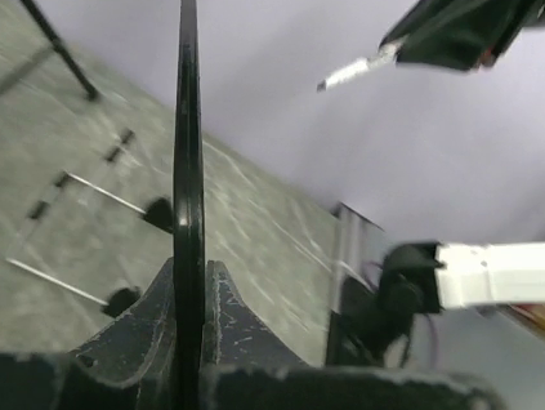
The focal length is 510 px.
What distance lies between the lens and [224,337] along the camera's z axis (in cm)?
8.7

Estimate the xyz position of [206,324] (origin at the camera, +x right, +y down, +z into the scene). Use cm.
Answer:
(-1.2, 2.2, 9.4)

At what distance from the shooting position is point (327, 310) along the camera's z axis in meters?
0.677

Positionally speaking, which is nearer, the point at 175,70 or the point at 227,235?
the point at 227,235

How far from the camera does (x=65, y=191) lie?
1.797 ft

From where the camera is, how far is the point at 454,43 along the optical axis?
38.8 centimetres

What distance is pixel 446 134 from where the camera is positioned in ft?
2.678

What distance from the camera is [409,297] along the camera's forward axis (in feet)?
1.899

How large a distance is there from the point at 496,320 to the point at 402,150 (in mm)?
362

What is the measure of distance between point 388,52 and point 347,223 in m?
0.524

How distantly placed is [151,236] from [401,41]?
0.348 meters

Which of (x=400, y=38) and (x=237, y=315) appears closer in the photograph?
(x=237, y=315)

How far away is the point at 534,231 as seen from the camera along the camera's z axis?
0.891 m

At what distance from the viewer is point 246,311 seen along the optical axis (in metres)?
0.102

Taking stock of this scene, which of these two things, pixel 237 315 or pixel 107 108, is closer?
pixel 237 315

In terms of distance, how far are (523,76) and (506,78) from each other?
0.022 m

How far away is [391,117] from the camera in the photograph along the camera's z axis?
81.3 centimetres

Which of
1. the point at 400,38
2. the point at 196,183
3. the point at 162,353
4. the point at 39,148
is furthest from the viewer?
the point at 39,148

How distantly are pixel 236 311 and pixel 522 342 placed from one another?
3.182 feet

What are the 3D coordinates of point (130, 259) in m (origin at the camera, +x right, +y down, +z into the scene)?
(-0.155, 0.060, 0.536)

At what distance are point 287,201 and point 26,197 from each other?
16.47 inches

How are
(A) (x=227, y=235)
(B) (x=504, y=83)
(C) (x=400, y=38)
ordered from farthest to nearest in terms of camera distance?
(B) (x=504, y=83)
(A) (x=227, y=235)
(C) (x=400, y=38)

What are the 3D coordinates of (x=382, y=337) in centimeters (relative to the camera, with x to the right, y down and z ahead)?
(13.2, 16.1, 62.7)
